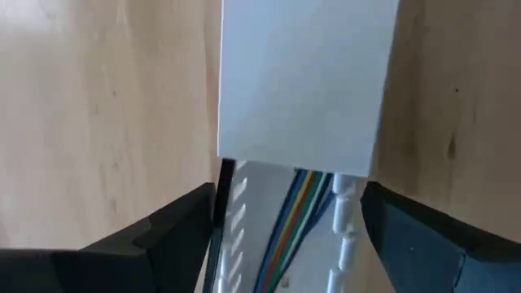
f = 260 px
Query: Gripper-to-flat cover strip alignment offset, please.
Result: 0.2 cm to the right and 4.7 cm up
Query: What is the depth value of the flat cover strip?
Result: 7.9 cm
